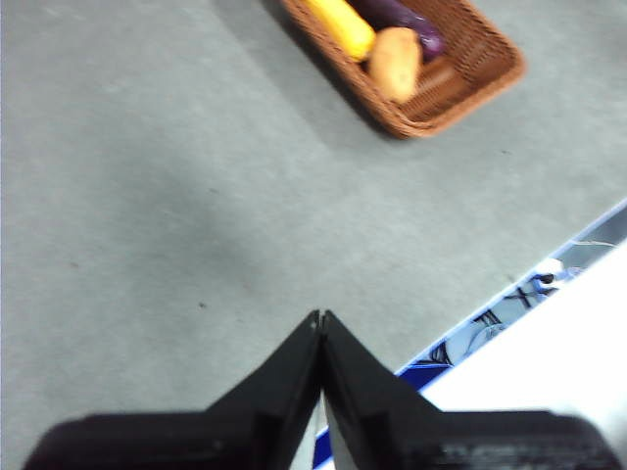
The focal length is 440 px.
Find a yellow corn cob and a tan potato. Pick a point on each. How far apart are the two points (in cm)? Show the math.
Yellow corn cob: pixel (341, 24), depth ≈ 49.3 cm
Tan potato: pixel (395, 65), depth ≈ 48.1 cm
Difference in the image plane ≈ 7.5 cm
Depth difference = 49.3 − 48.1 = 1.2 cm
Total distance = √(difference in the image plane² + depth difference²) = √(7.5² + 1.2²) = 7.6 cm
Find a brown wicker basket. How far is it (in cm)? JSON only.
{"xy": [460, 84], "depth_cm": 54.2}
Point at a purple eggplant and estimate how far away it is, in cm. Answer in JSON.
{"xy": [407, 23], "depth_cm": 51.5}
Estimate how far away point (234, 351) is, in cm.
40.5
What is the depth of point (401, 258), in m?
0.46
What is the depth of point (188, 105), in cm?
49.7
